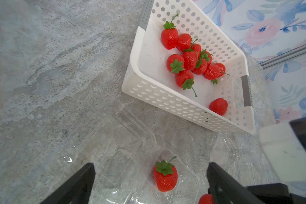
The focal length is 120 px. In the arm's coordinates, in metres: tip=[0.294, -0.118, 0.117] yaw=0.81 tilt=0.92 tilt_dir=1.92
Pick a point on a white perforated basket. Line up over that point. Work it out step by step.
White perforated basket: at (167, 101)
Where the gripper would land: (116, 155)
Error right in the image ~ 0.061 m
Error up in the image ~ 0.075 m
Image right, in the arm's axes = (cos(yaw), sin(yaw)) = (cos(0.81), sin(0.81)) = (0.689, 0.724)
Image up, in the arm's axes = (-sin(yaw), cos(yaw)) = (-0.724, 0.689)
Move = error right * image right + error up * image up = 0.061 * (0.689, 0.724) + 0.075 * (-0.724, 0.689) = (-0.012, 0.096) m
Target = tip + move = (0.294, -0.118) + (-0.012, 0.096) = (0.282, -0.022) m
Length of the move = sqrt((-0.012)**2 + 0.096**2) = 0.097 m
Already lined up (within 0.02 m)? 0.097 >= 0.02, so no
